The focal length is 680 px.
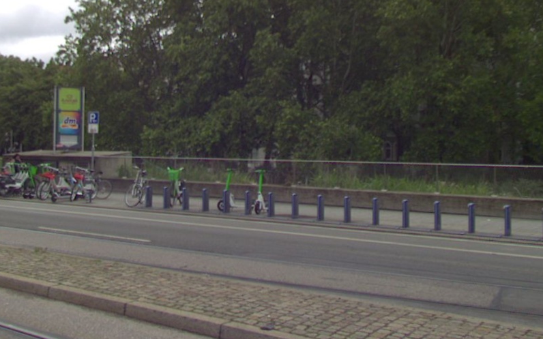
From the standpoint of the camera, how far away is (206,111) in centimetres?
5537

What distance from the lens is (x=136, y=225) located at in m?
14.3

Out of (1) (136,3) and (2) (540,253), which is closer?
(2) (540,253)

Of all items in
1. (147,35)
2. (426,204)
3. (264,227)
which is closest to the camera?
(264,227)

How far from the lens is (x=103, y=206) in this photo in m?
20.6

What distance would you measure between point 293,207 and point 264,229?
21.7 ft

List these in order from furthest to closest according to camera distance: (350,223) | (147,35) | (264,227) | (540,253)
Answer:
1. (147,35)
2. (350,223)
3. (264,227)
4. (540,253)

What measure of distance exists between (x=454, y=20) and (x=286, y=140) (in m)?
13.2

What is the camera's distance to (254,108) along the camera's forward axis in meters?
47.3

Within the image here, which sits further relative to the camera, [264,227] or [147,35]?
[147,35]

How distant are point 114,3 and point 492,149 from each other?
3235 cm

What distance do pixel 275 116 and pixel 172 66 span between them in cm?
1237

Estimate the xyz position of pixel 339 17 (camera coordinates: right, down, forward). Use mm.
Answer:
(4503, -10105, 47229)

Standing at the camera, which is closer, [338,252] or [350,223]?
[338,252]

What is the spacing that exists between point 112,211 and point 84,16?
4094cm

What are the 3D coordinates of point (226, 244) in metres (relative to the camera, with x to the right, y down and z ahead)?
(-0.76, 1.21, 11.38)

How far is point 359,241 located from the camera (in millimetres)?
12712

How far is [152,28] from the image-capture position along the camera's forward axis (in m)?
56.3

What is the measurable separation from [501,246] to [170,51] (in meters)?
38.4

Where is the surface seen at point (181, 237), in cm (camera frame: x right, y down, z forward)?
(-163, 119, 1222)

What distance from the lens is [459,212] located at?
19.3 metres

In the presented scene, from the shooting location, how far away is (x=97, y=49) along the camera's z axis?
54429 mm

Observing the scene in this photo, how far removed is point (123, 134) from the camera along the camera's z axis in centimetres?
5778
